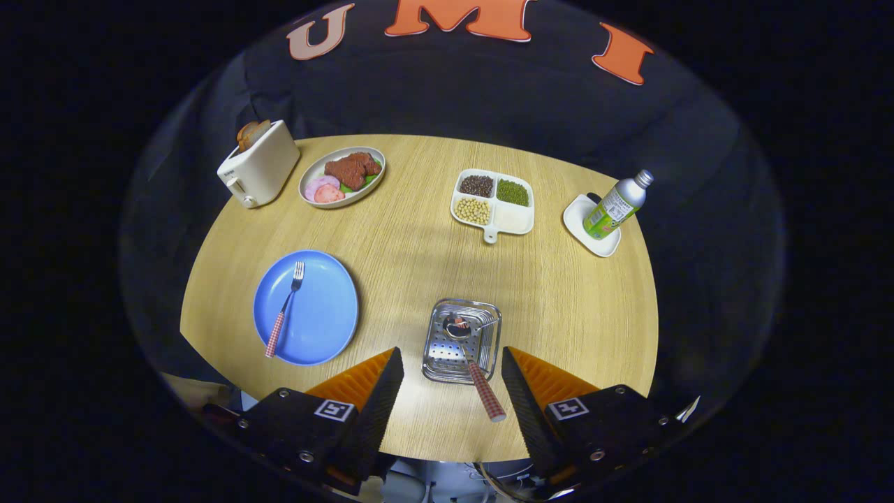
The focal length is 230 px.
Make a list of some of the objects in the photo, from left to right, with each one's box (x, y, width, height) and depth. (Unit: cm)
1. blue plate: [254, 250, 104, 116], 28.9 cm
2. brown fried meat: [324, 157, 41, 34], 39.8 cm
3. brown fried meat: [344, 152, 37, 24], 41.3 cm
4. metal strainer tray: [422, 299, 79, 86], 25.5 cm
5. white divided dish: [450, 168, 84, 76], 37.5 cm
6. white divided dish: [563, 194, 58, 63], 39.4 cm
7. green and white bottle: [583, 170, 71, 70], 25.9 cm

